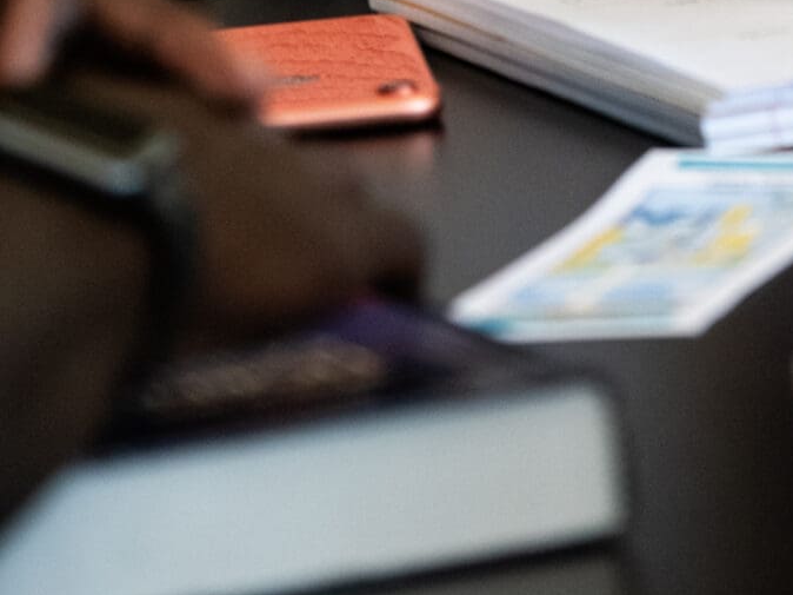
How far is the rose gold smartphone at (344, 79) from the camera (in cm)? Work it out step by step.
Edges: (260, 107), (439, 88)
Physical span across the line of sight ≈ 5.0 cm
Span in the image = sqrt((439 - 260)^2 + (107 - 88)^2) = 180 px
Focal length ≈ 8760 px
Distance from the camera = focal length * physical span / span in the image = 8760 * 5.0 / 180 = 243.3 cm
